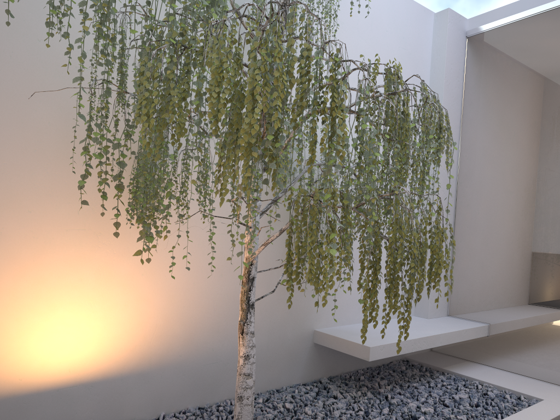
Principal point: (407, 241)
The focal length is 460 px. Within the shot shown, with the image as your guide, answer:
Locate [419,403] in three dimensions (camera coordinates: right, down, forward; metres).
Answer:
(0.09, 1.16, 3.29)

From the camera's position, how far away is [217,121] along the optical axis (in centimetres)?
163

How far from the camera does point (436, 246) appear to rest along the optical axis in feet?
7.27

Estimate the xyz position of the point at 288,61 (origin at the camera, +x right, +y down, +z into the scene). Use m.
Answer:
(-0.46, -0.66, 1.70)

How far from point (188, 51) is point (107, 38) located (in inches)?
18.3

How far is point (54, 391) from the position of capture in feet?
8.20

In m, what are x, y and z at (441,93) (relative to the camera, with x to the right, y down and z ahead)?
(0.27, -1.41, 4.38)

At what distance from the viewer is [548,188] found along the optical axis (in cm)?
389

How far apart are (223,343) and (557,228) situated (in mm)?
2706

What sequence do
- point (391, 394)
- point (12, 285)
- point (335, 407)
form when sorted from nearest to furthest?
point (12, 285)
point (335, 407)
point (391, 394)

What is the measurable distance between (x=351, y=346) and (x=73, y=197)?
1.95 m

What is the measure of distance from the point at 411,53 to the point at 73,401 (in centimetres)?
366

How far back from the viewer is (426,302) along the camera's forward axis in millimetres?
4415

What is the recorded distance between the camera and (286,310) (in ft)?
11.5

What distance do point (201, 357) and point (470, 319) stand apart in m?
2.38

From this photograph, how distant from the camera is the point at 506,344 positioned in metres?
4.12

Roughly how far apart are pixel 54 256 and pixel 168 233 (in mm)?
579

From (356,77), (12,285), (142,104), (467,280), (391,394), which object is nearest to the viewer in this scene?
(142,104)

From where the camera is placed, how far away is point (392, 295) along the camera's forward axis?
7.34ft

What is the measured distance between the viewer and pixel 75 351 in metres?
2.55

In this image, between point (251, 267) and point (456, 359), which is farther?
point (456, 359)

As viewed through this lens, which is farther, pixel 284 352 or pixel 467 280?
pixel 467 280

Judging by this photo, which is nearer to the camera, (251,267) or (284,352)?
(251,267)
